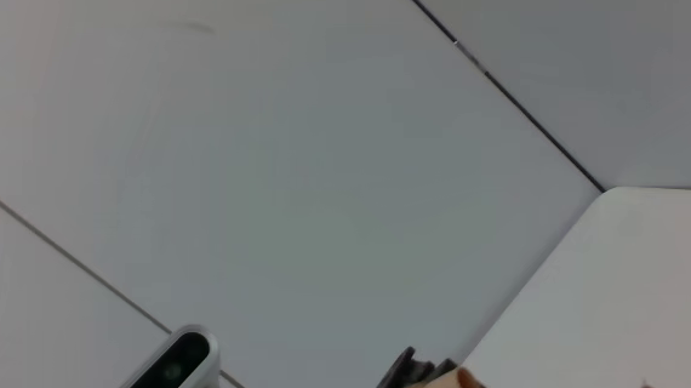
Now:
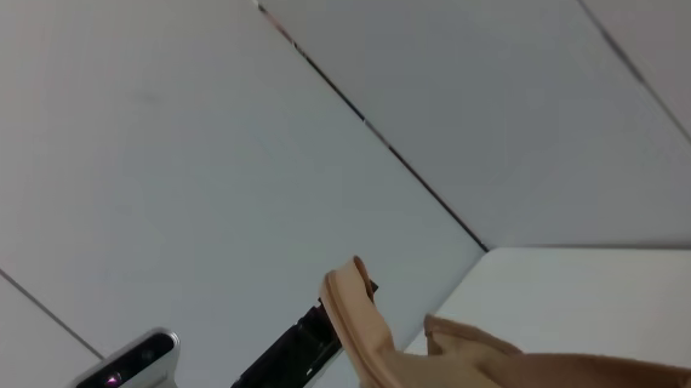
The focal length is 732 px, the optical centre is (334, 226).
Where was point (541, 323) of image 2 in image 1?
[690, 290]
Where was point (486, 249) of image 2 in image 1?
[602, 188]
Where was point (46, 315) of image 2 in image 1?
[102, 287]
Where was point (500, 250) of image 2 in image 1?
[620, 190]
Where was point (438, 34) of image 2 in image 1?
out of view
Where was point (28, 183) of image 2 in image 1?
[70, 138]
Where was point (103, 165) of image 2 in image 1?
[153, 112]
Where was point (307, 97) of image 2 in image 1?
[384, 17]
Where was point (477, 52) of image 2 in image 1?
out of view
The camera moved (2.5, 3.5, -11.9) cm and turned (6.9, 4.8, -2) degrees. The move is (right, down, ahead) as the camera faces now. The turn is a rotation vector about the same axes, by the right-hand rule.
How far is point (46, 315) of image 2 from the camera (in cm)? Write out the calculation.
Same point in image 1: (102, 287)
Lens distortion: small
Without the rotation = (102, 287) rotated by (-6.9, -4.8, 2) degrees = (24, 371)
Disparity in y = 371 − 315 = 56 px
Pixels from centre = 371 − 226 = 145 px
Depth = (focal length × move down − pixels from centre × move ahead) / disparity = (732 × 3.5 − 145 × (-11.9)) / 56 = (2562 − (-1725.5)) / 56 = 4287.5 / 56 = 76.6 cm
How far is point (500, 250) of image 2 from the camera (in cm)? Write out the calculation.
Same point in image 1: (620, 190)
Lens distortion: small
Without the rotation = (620, 190) rotated by (-6.9, -4.8, 2) degrees = (551, 287)
Disparity in x = 551 − 500 = 51 px
Pixels from centre = 551 − 334 = 217 px
Depth = (focal length × move right − pixels from centre × move ahead) / disparity = (732 × 2.5 − 217 × (-11.9)) / 51 = (1830 − (-2582.3)) / 51 = 4412.3 / 51 = 86.5 cm
